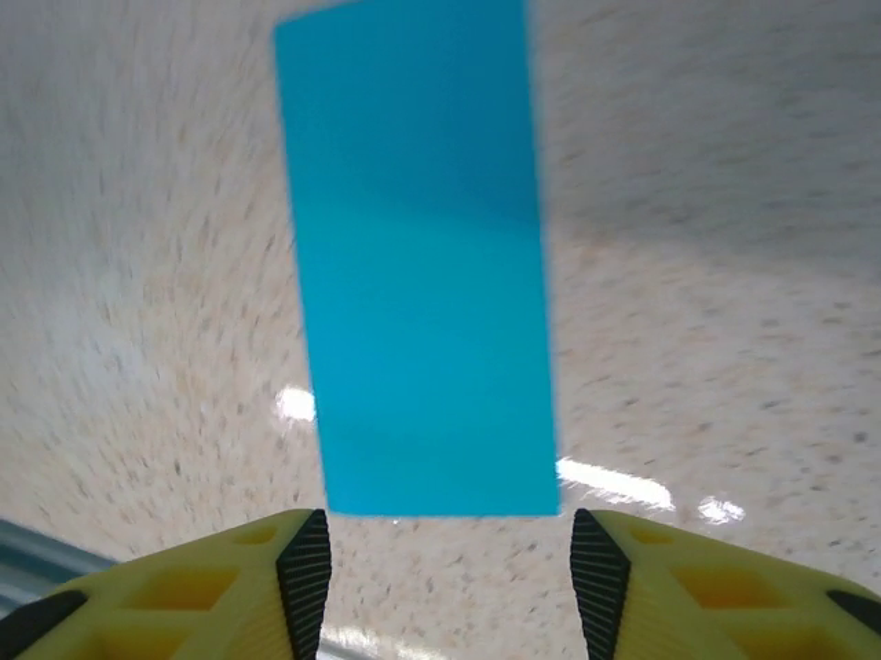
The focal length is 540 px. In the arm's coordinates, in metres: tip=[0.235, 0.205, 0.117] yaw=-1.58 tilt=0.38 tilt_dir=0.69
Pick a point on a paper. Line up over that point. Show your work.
Paper: at (420, 263)
Where the gripper would land: (523, 378)
Offset right in the picture ≈ -0.039 m
Offset up in the picture ≈ 0.042 m
Picture right, in the arm's axes = (cos(yaw), sin(yaw)) = (cos(-1.58), sin(-1.58)) = (-0.009, -1.000)
Picture up, in the arm's axes = (-sin(yaw), cos(yaw)) = (1.000, -0.009)
Move = offset right * picture right + offset up * picture up = -0.039 * (-0.009, -1.000) + 0.042 * (1.000, -0.009) = (0.042, 0.039) m
Target = tip + move = (0.235, 0.205) + (0.042, 0.039) = (0.277, 0.244) m
Length of the move = sqrt(0.042^2 + 0.039^2) = 0.057 m
Lined up before the move (within 0.02 m)? 0.057 >= 0.02, so no
